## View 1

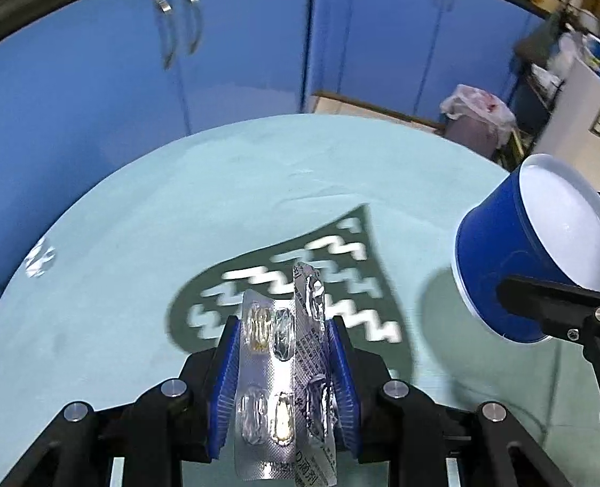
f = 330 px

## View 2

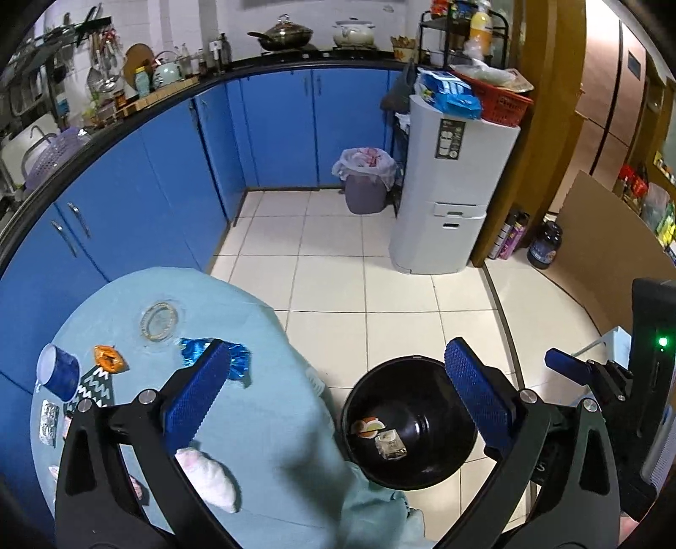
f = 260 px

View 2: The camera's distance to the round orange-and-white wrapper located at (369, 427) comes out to 51 cm.
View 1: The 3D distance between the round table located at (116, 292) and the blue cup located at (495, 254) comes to 22 cm.
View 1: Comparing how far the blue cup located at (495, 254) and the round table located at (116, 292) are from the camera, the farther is the round table.
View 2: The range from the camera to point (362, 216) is 138 cm.
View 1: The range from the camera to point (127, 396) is 15 cm.
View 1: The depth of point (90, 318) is 18 cm.
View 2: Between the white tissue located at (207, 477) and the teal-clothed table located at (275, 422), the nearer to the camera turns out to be the white tissue.
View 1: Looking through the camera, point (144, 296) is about 19 cm away.
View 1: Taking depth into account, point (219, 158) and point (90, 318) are 17 cm apart.
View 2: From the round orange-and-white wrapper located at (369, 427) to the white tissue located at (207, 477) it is 44 cm.
